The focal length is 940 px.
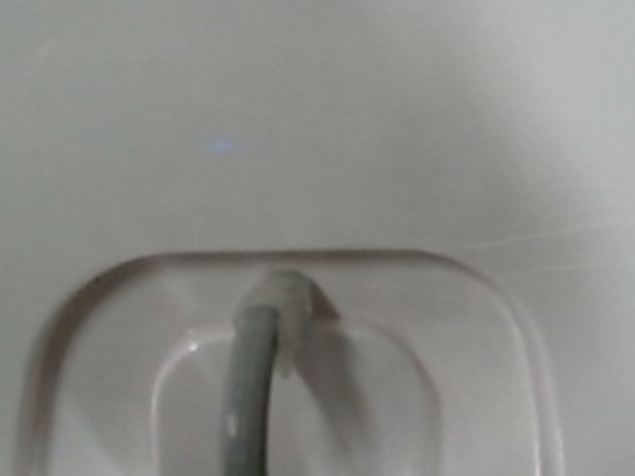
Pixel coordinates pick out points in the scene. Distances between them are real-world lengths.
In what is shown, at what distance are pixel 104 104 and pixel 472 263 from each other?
0.066 metres

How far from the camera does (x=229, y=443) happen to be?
0.139 m

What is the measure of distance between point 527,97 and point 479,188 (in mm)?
17

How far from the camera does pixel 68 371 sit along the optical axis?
166 millimetres

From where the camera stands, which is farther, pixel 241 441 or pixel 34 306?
pixel 34 306

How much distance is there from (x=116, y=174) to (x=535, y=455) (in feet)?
0.289

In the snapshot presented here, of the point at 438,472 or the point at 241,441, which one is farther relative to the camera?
the point at 438,472

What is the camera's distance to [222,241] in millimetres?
157

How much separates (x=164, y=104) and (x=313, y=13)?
2.8cm

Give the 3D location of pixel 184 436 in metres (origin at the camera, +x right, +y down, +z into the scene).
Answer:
(-0.024, 0.036, 0.168)

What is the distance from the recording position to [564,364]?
162mm

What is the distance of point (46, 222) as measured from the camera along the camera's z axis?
15.5cm

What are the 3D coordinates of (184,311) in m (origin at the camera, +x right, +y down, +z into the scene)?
(-0.023, 0.013, 0.164)

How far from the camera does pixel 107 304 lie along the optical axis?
0.163 metres

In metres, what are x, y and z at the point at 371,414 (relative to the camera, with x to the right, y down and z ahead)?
(0.010, 0.032, 0.167)

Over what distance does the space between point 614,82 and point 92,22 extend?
84 millimetres

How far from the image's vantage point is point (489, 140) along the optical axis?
15.3cm

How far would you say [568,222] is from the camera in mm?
156

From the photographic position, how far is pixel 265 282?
160mm
